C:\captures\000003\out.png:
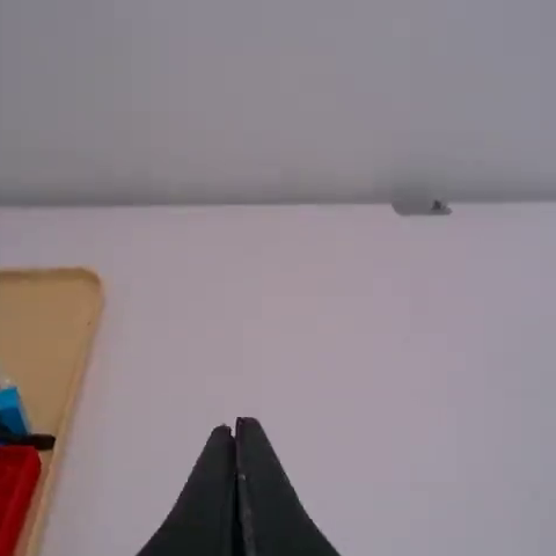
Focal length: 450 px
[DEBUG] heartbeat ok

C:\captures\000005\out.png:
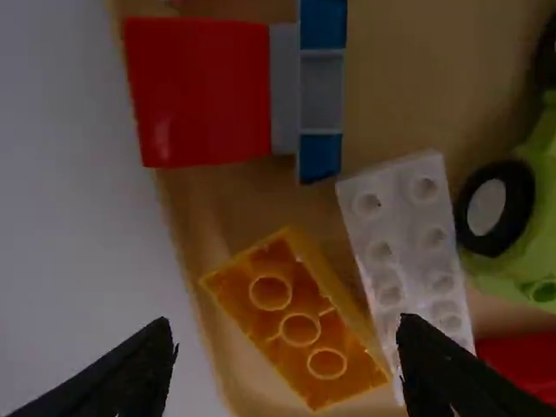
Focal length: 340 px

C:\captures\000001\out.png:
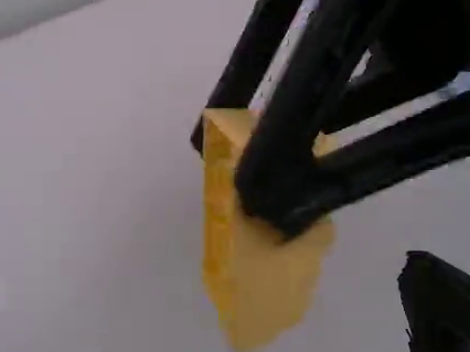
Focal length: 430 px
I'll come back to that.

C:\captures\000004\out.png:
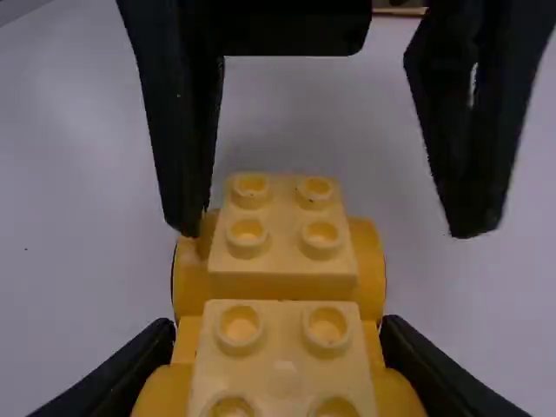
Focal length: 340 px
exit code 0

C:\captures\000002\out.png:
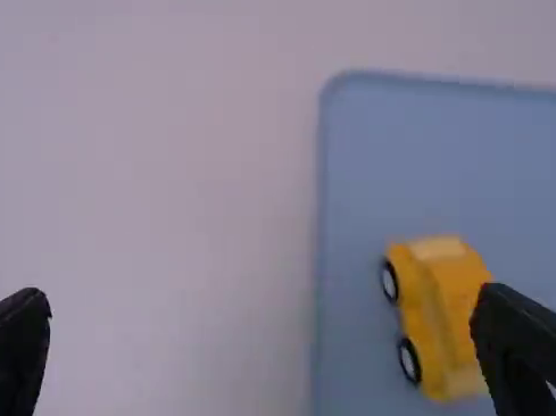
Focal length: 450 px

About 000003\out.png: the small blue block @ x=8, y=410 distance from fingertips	21.7 centimetres
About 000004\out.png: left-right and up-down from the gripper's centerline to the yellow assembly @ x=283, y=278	Right by 0.0 centimetres / up by 2.6 centimetres
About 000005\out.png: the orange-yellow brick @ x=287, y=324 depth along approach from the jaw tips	1.4 centimetres
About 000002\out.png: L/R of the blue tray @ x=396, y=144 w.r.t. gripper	Right
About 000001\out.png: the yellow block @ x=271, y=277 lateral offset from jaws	Right by 1.7 centimetres
